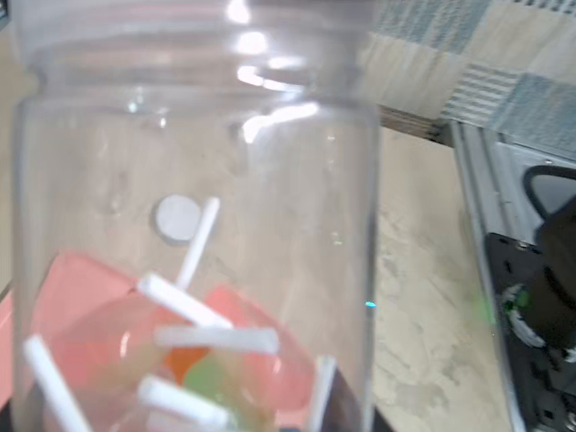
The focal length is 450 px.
### What's the camera depth reading for pixel <536, 304>? Tell me briefly.
Pixel <536, 304> appears at a camera distance of 48.5 centimetres.

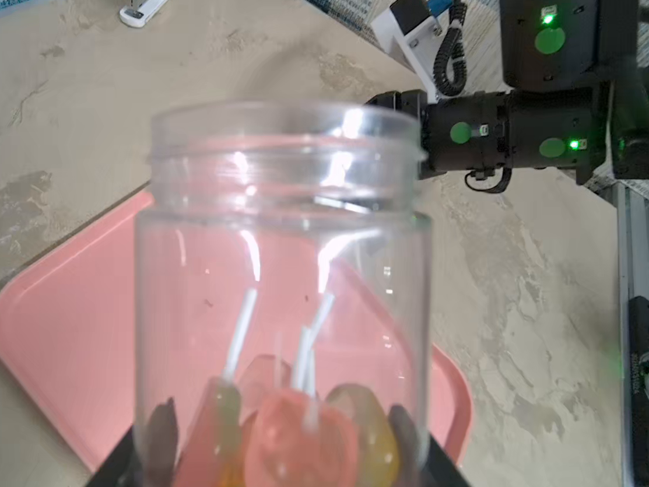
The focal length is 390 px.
### What's the camera depth reading for pixel <512, 392>? Tell me briefly.
Pixel <512, 392> appears at a camera distance of 36.4 centimetres.

